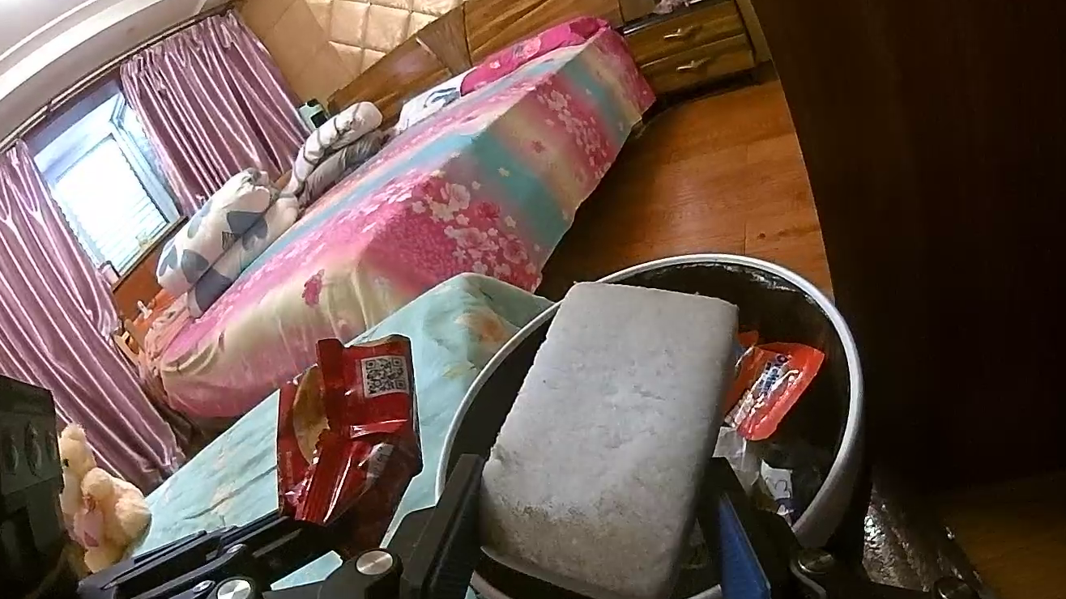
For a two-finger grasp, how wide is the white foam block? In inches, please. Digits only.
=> 1.7
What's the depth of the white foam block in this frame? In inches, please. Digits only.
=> 4.0
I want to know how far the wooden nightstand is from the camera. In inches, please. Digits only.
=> 68.8
